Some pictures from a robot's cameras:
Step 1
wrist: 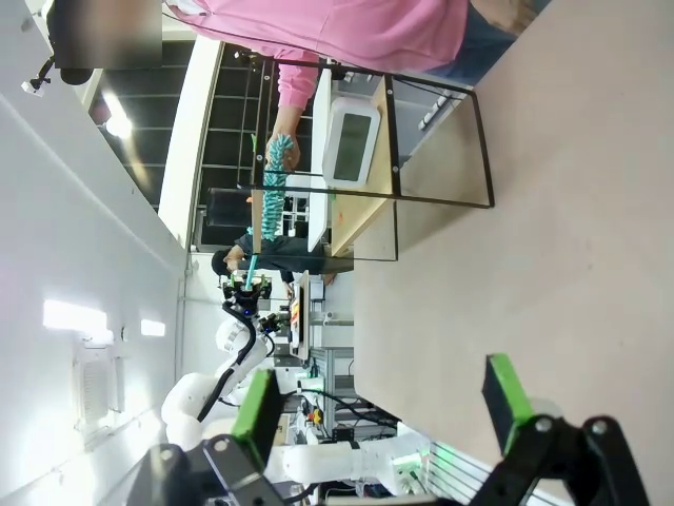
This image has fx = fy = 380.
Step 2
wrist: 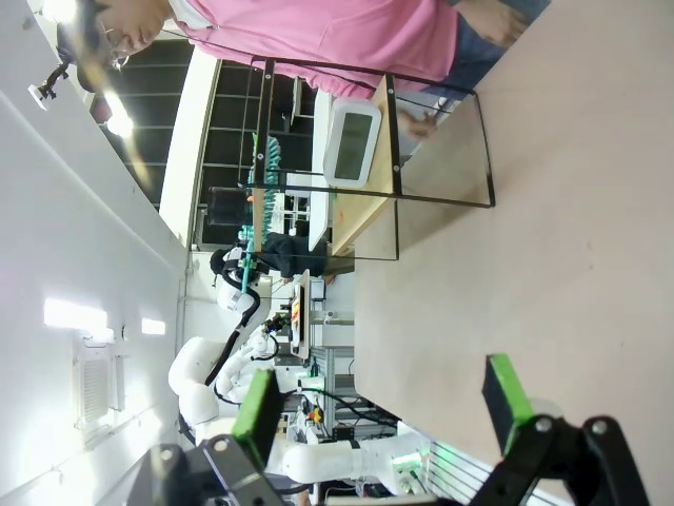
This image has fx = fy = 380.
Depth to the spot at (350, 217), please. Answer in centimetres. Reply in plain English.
Roughly 69.2 centimetres.
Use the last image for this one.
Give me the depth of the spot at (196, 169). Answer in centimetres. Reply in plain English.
About 544.5 centimetres from the camera.
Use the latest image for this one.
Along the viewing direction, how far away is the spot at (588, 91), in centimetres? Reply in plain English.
Estimated at 32.7 centimetres.
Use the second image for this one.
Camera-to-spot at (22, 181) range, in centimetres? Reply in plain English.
The depth is 169.5 centimetres.
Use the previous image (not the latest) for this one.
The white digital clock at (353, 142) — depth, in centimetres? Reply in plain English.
Around 57.7 centimetres.
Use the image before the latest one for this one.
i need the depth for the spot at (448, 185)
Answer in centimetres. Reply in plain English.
65.8 centimetres, roughly.
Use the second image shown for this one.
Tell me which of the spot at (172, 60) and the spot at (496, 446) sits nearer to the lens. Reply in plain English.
It looks like the spot at (496, 446) is nearer.
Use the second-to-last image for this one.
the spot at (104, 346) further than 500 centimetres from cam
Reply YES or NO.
NO
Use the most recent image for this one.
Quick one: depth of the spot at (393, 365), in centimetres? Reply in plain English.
The camera is 87.9 centimetres from the spot at (393, 365).
